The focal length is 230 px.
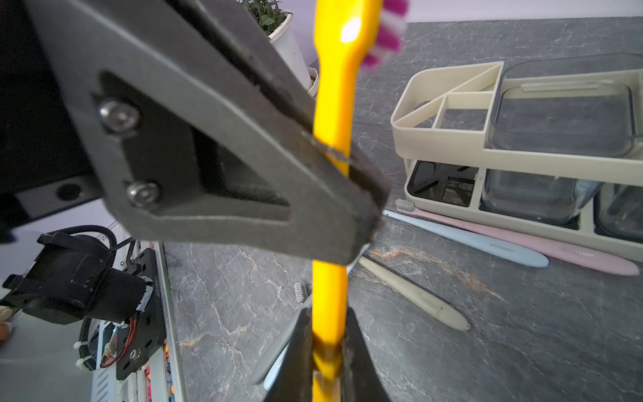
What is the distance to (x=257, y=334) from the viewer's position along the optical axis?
26.3 centimetres

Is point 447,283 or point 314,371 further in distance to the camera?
point 447,283

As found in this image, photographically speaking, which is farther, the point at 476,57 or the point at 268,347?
the point at 476,57

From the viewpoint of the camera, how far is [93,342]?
0.363 m

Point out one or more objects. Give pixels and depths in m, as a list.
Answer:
- handle (330,288): 0.069 m
- cream toothbrush holder (403,139): 0.193 m

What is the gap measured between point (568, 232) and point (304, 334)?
0.770ft

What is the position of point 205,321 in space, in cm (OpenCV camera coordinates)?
(-15.7, 15.8, 30.2)

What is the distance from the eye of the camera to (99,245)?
12.44 inches

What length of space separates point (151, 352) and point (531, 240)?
45.9cm

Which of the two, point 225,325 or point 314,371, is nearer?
point 314,371

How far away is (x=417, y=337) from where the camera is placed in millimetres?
202

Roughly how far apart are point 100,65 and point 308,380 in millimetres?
84

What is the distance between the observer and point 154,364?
298 mm

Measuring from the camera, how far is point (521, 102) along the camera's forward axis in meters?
0.177

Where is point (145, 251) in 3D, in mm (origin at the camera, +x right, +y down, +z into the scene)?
(-341, 101, 432)

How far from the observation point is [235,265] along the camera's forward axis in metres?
0.334

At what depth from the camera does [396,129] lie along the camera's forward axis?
0.624ft
